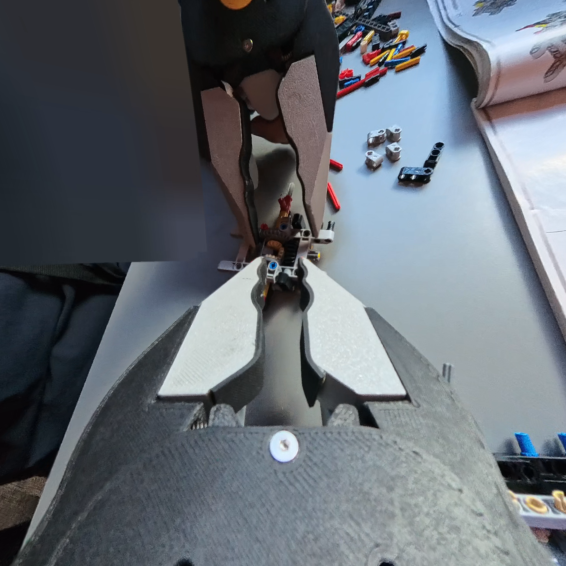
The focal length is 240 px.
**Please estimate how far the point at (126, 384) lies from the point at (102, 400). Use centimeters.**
~17.8 centimeters

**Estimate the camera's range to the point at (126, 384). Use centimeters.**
~6.5 centimeters

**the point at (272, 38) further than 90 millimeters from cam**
Yes

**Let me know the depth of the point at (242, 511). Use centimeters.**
~4.1 centimeters

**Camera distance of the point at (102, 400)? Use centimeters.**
~19.3 centimeters

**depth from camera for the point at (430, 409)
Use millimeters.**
~60 millimeters

